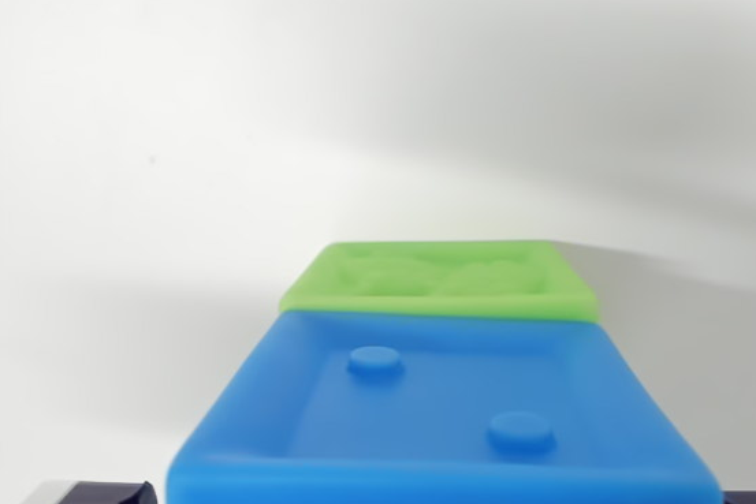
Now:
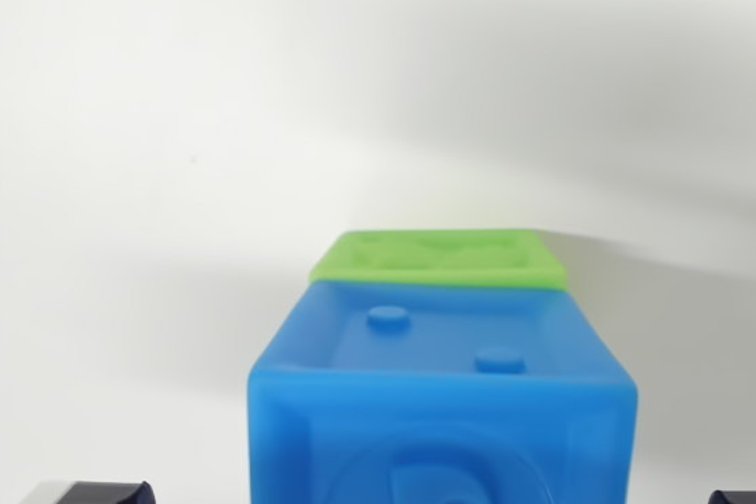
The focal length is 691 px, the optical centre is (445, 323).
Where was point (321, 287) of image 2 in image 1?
[293, 319]
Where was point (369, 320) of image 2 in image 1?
[350, 366]
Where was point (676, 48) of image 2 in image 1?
[717, 27]
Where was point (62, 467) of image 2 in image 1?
out of view
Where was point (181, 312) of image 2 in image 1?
[141, 337]
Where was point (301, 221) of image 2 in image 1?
[278, 233]
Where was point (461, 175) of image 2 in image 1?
[464, 178]
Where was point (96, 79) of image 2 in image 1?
[36, 69]
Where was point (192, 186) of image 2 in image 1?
[150, 192]
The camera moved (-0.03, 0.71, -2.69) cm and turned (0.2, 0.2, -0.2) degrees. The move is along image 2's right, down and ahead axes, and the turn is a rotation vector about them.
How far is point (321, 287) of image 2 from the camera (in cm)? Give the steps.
Match in image 1: (293, 319)
Lens distortion: small
Corrected for the turn = (293, 319) rotated by (-0.2, -0.2, 0.2) degrees = (290, 321)
Parallax in y = 321 − 287 = 34 px
Pixels from centre = 321 − 323 = -2 px
Depth = (focal length × move down − pixels from centre × move ahead) / parallax = (691 × 0.71 − (-2) × (-2.69)) / 34 = (490.61 − 5.38) / 34 = 485.23 / 34 = 14.3 cm
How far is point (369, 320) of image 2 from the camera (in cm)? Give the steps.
Match in image 1: (350, 366)
Lens distortion: small
Corrected for the turn = (350, 366) rotated by (-0.2, -0.2, 0.2) degrees = (347, 368)
Parallax in y = 368 − 320 = 48 px
Pixels from centre = 368 − 323 = 45 px
Depth = (focal length × move down − pixels from centre × move ahead) / parallax = (691 × 0.71 − 45 × (-2.69)) / 48 = (490.61 − (-121.05)) / 48 = 611.66 / 48 = 12.7 cm
